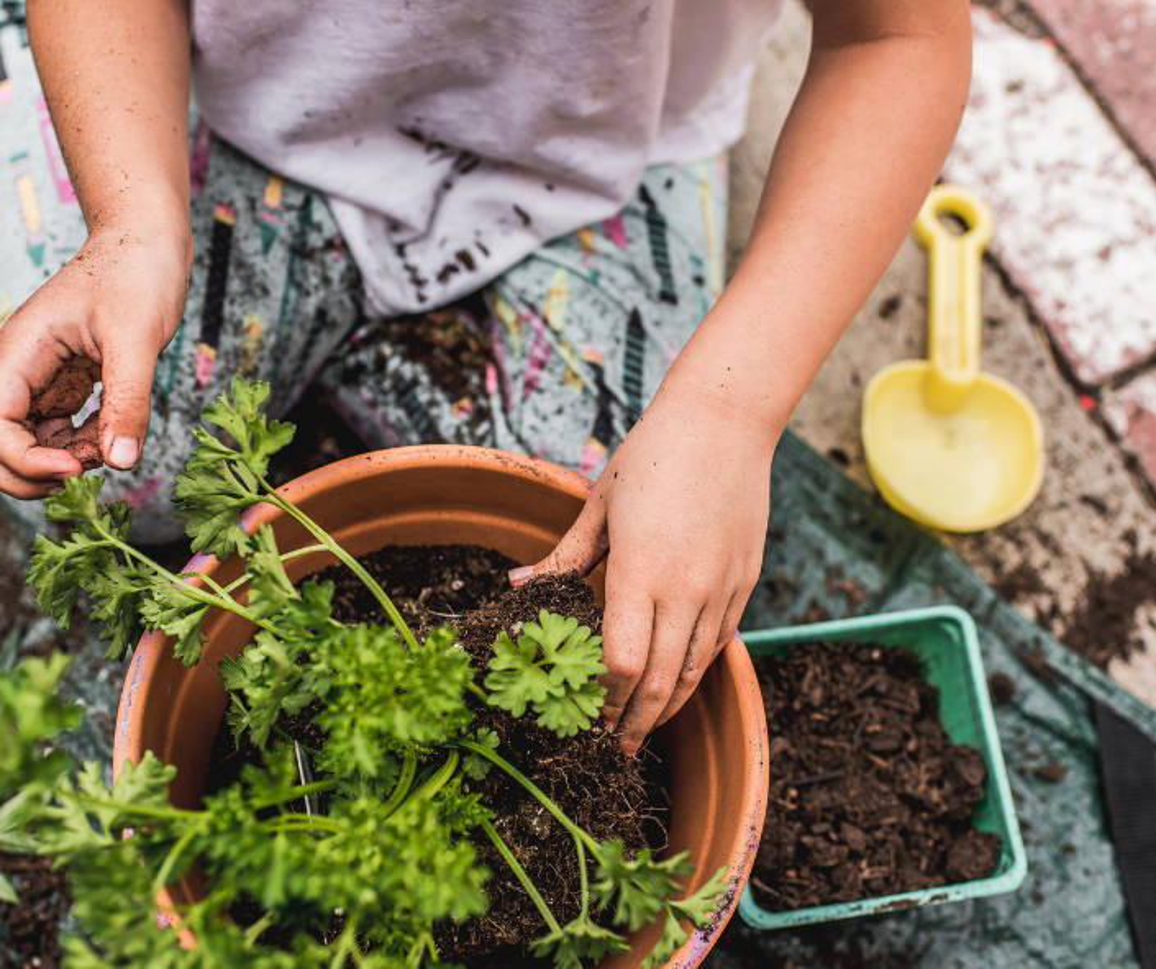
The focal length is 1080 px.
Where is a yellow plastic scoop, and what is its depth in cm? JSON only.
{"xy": [948, 399], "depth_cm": 49.7}
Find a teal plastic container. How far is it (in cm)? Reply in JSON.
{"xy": [961, 727], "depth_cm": 40.5}
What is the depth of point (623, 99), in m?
0.367
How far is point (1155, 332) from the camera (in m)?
0.534
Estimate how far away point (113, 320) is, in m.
0.282
